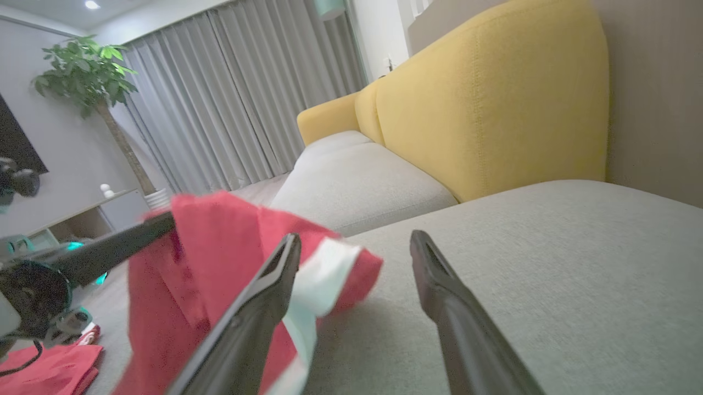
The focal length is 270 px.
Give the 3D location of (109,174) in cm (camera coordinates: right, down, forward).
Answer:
(-256.0, -47.7, 277.8)

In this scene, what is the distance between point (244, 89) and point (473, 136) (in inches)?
140.25

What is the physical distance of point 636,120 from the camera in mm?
497

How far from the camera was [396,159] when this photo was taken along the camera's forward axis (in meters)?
1.00

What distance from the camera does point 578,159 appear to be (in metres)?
0.56

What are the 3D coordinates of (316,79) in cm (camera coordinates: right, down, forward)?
(-45.6, -177.8, 341.9)

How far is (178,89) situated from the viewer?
330.4 cm

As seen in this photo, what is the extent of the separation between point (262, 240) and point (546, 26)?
0.62 meters

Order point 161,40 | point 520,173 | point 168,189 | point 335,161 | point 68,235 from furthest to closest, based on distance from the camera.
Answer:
point 168,189, point 161,40, point 68,235, point 335,161, point 520,173

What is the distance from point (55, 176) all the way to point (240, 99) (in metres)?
2.02

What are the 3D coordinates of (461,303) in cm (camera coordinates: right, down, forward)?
(3.0, 2.3, 7.4)

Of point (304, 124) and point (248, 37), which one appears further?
point (248, 37)

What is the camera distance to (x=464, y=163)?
0.61 meters

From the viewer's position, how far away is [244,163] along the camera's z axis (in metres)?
3.69

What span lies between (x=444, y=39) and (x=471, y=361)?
2.598 ft

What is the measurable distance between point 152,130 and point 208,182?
0.92 metres

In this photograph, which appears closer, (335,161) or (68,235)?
(335,161)

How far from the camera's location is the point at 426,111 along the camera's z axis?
0.74m

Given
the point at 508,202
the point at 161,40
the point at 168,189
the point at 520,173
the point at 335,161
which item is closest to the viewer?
the point at 508,202

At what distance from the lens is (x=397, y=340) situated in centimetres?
24.1

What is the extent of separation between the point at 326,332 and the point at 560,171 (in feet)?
1.93

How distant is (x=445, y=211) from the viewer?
0.46 metres

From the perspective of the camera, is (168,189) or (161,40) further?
(168,189)
